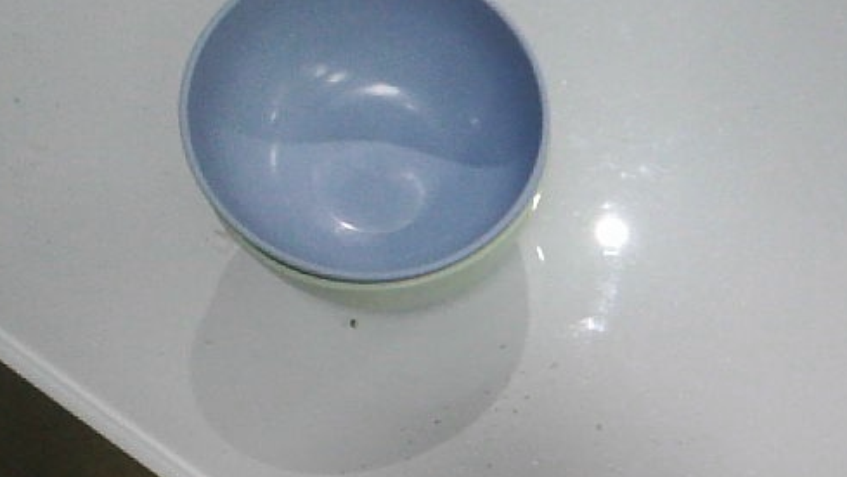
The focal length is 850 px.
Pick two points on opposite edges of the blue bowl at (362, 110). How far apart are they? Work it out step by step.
Real span ≈ 13.4 cm
Edges: (181, 117), (546, 117)
Span in the image = 546 − 181 = 365 px
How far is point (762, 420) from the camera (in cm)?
34.8
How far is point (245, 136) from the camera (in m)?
0.345
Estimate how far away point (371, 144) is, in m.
0.376
